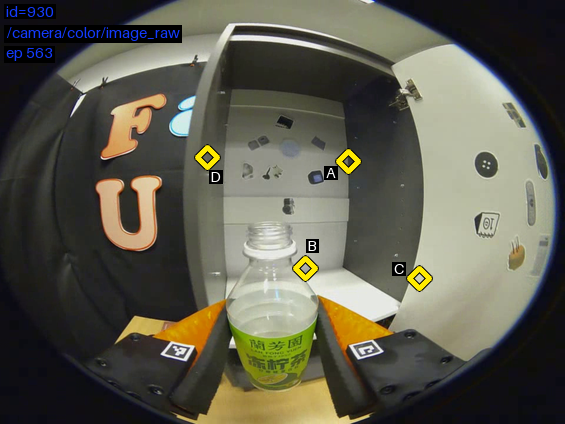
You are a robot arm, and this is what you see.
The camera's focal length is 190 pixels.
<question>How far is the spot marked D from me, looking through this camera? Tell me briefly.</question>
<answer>21 cm.</answer>
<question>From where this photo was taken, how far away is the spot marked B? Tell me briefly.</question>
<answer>It's roughly 53 cm from the lens.</answer>
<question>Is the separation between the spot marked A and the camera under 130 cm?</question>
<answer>yes</answer>
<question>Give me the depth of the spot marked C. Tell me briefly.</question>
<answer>Roughly 26 cm from the viewpoint.</answer>
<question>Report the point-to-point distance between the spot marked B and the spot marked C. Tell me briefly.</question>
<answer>Approximately 33 cm.</answer>
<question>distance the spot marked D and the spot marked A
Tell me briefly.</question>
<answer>I'd say 46 cm.</answer>
